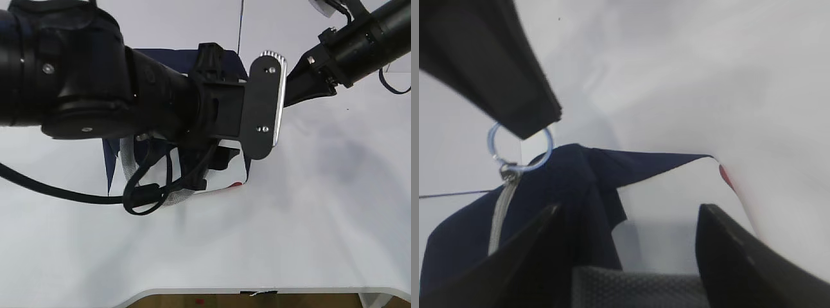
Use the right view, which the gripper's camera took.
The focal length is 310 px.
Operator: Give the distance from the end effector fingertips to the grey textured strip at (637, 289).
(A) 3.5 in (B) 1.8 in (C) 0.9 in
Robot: C
